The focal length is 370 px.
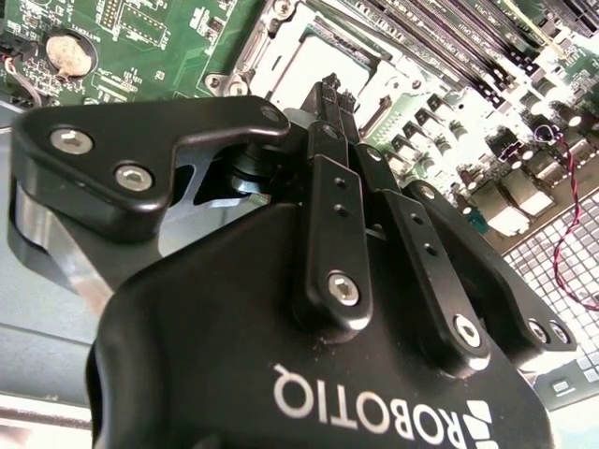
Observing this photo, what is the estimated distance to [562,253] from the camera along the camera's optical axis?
0.21 m

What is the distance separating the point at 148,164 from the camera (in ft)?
0.22

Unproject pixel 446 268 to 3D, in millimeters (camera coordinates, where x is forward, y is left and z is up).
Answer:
(79, -31, -10)

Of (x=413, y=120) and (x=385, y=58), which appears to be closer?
(x=385, y=58)

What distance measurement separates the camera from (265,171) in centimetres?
10.3

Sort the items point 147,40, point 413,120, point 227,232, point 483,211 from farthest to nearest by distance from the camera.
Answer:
1. point 483,211
2. point 413,120
3. point 147,40
4. point 227,232

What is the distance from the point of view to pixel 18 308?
13.6 centimetres

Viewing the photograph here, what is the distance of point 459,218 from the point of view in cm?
10.6

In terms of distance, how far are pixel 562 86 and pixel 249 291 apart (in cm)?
21.7

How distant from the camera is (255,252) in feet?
0.22

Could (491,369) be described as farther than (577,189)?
No

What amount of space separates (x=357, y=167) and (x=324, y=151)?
0.043 feet

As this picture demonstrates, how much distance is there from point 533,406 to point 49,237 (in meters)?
0.10

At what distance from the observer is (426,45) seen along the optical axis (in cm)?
17.7

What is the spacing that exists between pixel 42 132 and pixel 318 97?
0.312ft

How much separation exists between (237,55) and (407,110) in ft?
0.30

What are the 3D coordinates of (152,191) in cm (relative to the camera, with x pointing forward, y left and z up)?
(6.5, 2.6, 0.6)

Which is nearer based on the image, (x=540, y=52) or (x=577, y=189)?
(x=540, y=52)

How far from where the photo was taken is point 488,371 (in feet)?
0.23

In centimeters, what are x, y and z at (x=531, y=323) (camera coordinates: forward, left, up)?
(8.2, -5.2, -2.2)

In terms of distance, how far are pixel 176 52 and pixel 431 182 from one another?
162 mm

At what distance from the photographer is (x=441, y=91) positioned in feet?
0.64

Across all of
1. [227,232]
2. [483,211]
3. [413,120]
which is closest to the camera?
[227,232]
